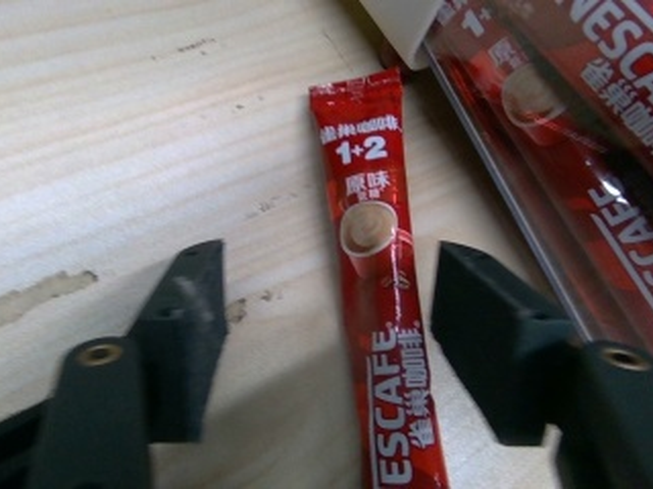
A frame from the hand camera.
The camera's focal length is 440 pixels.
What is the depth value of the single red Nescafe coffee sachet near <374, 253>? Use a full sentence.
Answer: The range from the camera to the single red Nescafe coffee sachet near <374, 253> is 4 inches.
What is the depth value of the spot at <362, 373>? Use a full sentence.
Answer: The range from the camera to the spot at <362, 373> is 4 inches.
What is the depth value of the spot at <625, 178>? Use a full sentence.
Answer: The range from the camera to the spot at <625, 178> is 4 inches.
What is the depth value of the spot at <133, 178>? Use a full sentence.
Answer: The range from the camera to the spot at <133, 178> is 5 inches.
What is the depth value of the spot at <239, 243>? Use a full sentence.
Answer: The range from the camera to the spot at <239, 243> is 5 inches.
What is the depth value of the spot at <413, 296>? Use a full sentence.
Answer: The range from the camera to the spot at <413, 296> is 4 inches.
